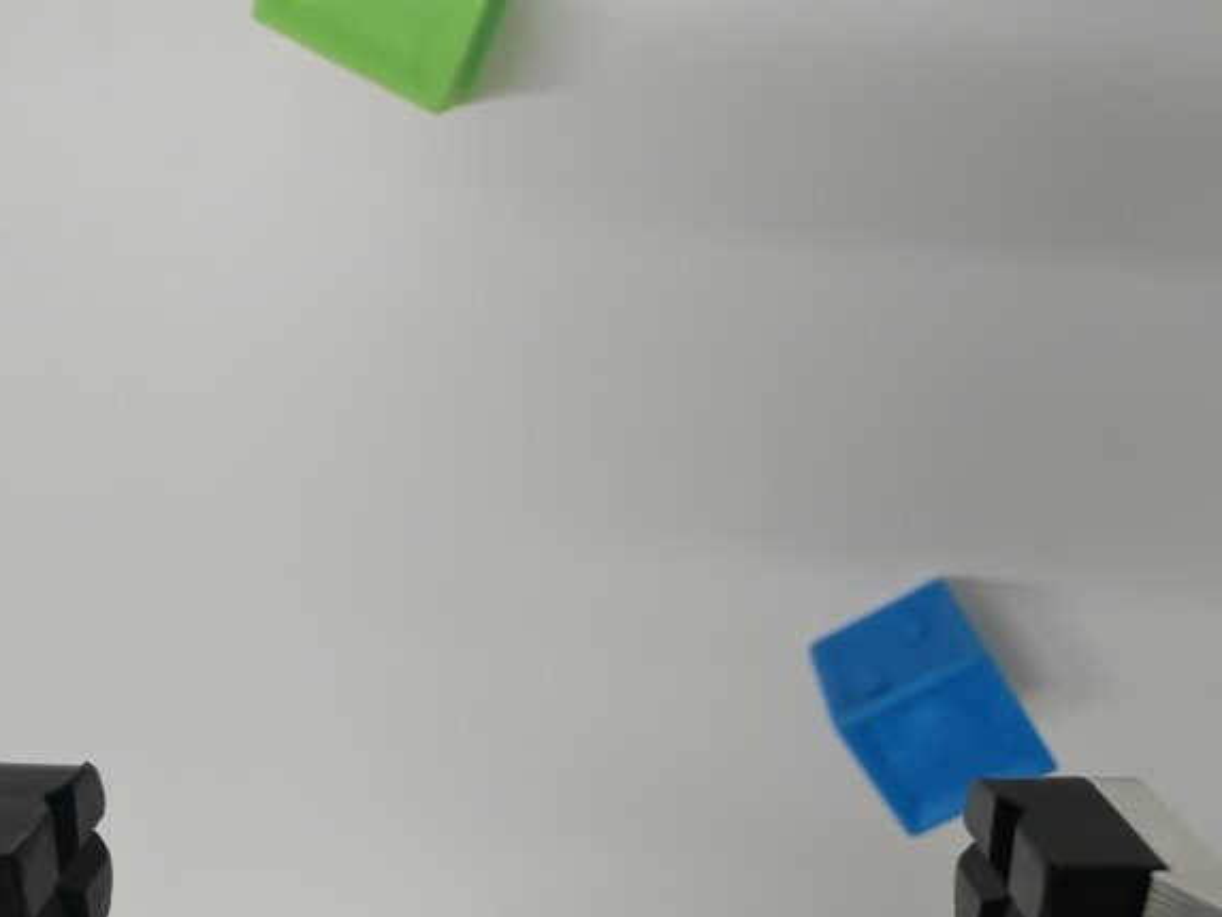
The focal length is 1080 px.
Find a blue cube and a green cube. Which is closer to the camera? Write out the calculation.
Blue cube: at (926, 709), depth ≈ 35.5 cm
Green cube: at (423, 47), depth ≈ 28.3 cm
Comparison: 28.3 < 35.5
Closer: green cube
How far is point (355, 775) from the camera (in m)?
0.434
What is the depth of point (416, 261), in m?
0.354
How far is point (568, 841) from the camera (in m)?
0.443
